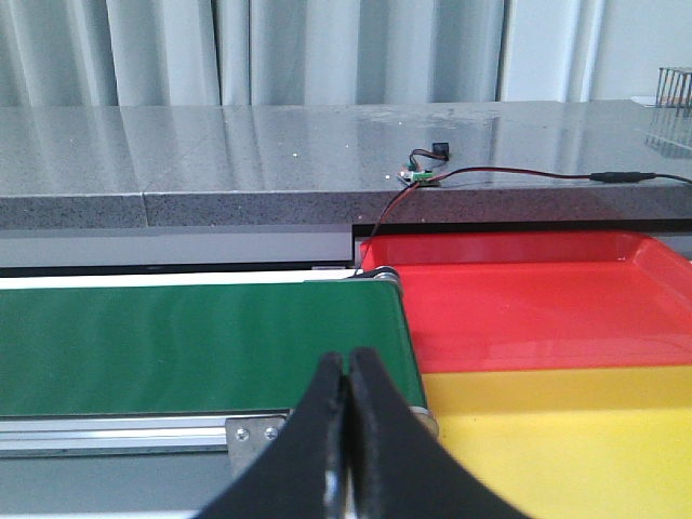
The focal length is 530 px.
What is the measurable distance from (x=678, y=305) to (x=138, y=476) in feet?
1.619

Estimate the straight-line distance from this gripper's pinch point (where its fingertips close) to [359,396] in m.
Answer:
0.026

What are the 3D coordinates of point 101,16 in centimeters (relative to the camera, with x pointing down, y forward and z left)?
(-43.6, 101.7, 45.7)

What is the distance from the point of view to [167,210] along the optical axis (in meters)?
0.569

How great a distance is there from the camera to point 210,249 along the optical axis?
1.979 feet

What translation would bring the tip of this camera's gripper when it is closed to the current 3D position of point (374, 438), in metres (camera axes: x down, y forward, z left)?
(-0.004, -0.038, -0.002)

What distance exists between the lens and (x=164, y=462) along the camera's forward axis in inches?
12.01

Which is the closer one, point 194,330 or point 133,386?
point 133,386

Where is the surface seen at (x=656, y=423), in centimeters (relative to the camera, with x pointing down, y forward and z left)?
(12.3, 37.4, -21.9)

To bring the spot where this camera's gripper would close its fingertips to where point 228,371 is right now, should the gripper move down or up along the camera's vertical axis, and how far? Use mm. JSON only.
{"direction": "down", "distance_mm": 44}

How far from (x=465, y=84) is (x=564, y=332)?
2.656 ft

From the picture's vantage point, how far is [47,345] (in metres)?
0.353

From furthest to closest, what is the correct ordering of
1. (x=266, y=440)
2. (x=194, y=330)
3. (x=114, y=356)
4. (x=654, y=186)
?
(x=654, y=186) > (x=194, y=330) > (x=114, y=356) > (x=266, y=440)

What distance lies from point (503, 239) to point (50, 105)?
942 mm

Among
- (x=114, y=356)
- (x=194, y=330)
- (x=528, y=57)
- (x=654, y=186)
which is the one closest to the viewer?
(x=114, y=356)

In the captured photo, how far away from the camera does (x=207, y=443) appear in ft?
0.972

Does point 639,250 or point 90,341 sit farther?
point 639,250

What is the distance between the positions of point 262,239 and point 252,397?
31.1 centimetres

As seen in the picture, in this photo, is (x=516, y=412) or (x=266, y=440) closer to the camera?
(x=266, y=440)

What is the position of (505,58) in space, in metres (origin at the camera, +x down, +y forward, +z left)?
(-0.395, 1.126, -0.342)

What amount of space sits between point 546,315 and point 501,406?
0.158 meters

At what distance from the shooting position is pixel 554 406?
0.385 metres

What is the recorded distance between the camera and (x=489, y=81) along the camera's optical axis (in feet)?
3.753

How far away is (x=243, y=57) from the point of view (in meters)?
1.118

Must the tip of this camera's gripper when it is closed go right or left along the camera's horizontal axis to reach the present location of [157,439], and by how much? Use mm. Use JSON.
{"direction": "left", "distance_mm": 105}

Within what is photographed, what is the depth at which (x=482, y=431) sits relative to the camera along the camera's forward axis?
14.56 inches

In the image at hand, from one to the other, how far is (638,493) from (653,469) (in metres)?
0.026
